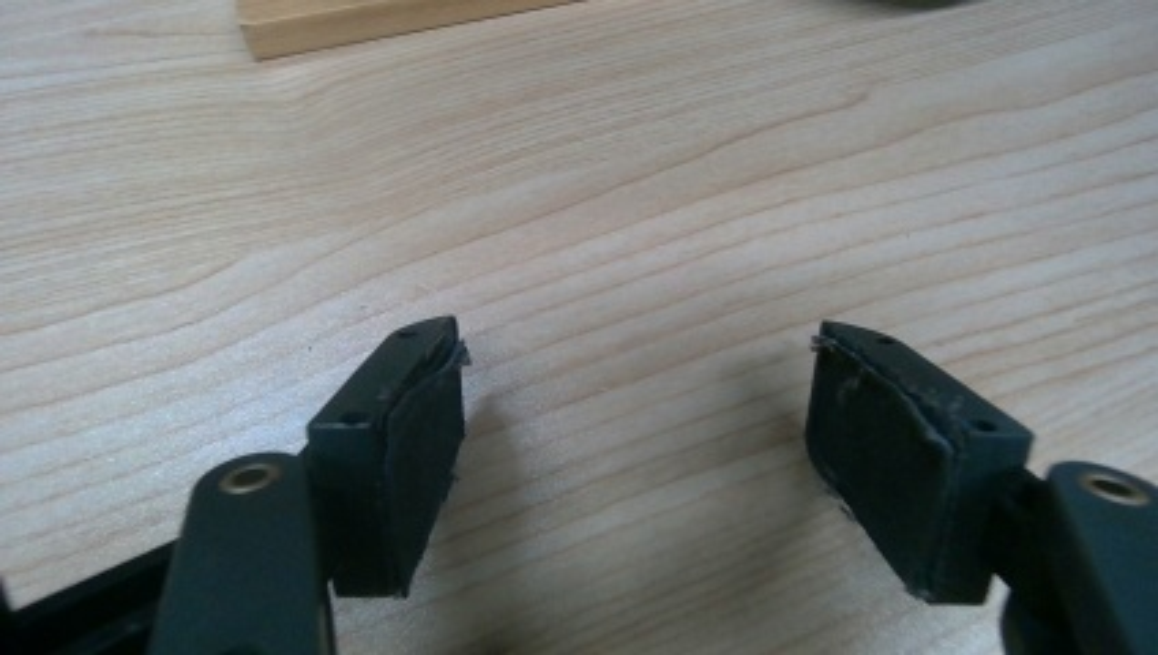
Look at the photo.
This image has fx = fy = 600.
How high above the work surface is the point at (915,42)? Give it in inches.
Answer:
About 0.0in.
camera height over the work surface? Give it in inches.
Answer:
About 4.3in.
